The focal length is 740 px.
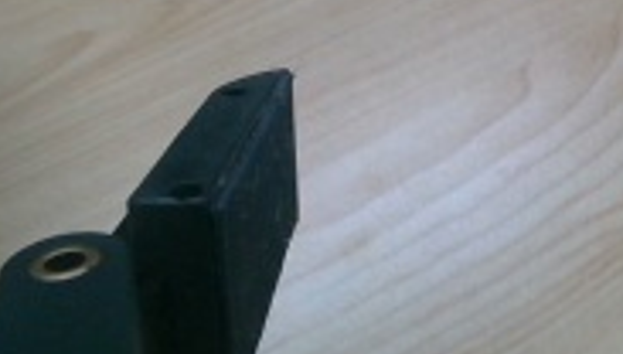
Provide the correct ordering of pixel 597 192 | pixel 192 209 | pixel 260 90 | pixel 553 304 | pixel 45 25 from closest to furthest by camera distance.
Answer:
1. pixel 192 209
2. pixel 260 90
3. pixel 553 304
4. pixel 597 192
5. pixel 45 25

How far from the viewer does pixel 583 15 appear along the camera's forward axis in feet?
0.96

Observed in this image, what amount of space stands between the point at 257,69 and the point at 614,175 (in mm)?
133

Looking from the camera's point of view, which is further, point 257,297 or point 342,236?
point 342,236

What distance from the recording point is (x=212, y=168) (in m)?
0.08

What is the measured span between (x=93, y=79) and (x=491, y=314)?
156 millimetres

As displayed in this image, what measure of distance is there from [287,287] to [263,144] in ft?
0.48

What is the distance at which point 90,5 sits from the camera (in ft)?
0.94

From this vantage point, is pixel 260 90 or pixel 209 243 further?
pixel 260 90

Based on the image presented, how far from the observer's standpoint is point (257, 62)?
273mm

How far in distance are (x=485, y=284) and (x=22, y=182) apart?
14.7 cm

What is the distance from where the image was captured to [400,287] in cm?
22.9

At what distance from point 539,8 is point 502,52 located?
0.105 feet

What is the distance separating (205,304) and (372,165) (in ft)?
0.58

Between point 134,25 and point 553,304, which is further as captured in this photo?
point 134,25

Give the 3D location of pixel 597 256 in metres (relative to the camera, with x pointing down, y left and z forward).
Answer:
(0.026, -0.092, 0.234)

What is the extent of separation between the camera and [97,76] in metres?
0.27

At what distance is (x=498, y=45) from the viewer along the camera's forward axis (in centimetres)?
28.1

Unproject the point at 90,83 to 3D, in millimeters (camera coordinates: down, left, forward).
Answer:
(-33, 76, 266)

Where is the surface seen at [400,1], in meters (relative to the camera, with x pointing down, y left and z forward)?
(-0.071, -0.036, 0.292)

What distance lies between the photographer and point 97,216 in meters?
0.24

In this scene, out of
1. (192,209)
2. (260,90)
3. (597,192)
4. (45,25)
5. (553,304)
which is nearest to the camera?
(192,209)

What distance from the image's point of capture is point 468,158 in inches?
9.96
